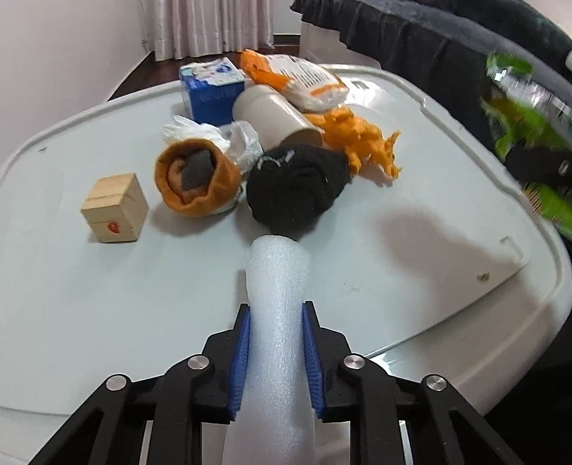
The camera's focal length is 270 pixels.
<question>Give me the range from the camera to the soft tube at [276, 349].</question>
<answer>~0.094 meters</answer>
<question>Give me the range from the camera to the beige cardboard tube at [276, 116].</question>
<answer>~0.198 meters</answer>
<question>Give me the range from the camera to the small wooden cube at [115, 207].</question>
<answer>~0.147 meters</answer>
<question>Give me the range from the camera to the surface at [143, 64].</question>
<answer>~1.307 meters</answer>
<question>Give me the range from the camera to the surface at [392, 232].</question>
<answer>~0.178 meters</answer>
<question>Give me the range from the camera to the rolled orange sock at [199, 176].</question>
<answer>~0.153 meters</answer>
